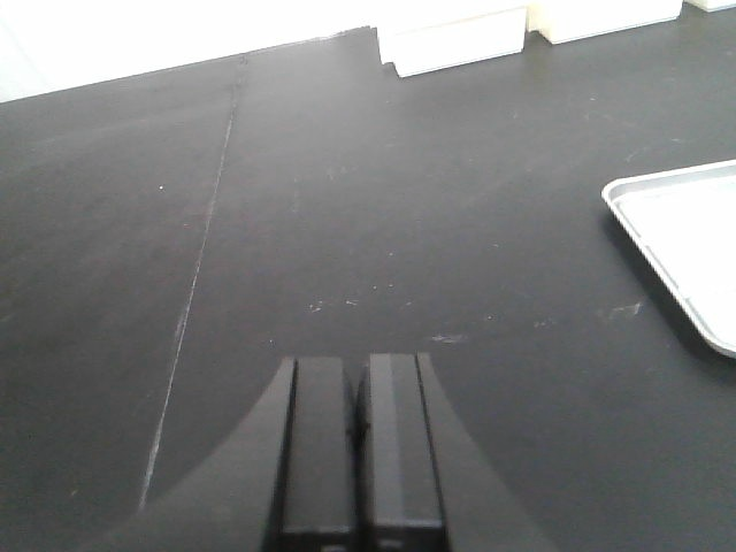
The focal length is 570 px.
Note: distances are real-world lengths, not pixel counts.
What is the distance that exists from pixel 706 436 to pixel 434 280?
0.150 meters

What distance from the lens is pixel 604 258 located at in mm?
316

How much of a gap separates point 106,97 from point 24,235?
0.304m

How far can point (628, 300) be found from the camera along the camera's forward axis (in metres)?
0.289

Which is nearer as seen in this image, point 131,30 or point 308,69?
point 308,69

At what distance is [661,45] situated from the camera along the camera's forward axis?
529 millimetres

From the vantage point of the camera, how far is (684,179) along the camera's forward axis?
35.2 cm

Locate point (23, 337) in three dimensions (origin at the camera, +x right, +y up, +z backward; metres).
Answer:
(-0.206, -0.053, -0.351)

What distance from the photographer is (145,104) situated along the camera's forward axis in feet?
2.159

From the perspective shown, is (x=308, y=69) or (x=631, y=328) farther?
(x=308, y=69)

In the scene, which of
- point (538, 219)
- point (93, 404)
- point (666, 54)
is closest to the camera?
point (93, 404)

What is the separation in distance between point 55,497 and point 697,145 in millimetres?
432

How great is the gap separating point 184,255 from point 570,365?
259mm

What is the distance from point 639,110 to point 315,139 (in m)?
0.264

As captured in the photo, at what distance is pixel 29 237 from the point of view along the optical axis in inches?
17.82

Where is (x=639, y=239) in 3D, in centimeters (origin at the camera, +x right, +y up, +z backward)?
(15.5, 0.6, -31.1)

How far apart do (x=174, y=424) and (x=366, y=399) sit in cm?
20.9

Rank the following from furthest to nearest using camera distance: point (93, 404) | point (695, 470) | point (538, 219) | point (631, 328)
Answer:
point (538, 219), point (93, 404), point (631, 328), point (695, 470)

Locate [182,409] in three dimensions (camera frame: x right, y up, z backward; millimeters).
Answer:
(-87, -79, -283)

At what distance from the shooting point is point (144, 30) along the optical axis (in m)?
0.732

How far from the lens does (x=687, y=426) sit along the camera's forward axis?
23.1cm

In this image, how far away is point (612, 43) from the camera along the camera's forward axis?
1.821ft

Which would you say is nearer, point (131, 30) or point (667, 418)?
point (667, 418)
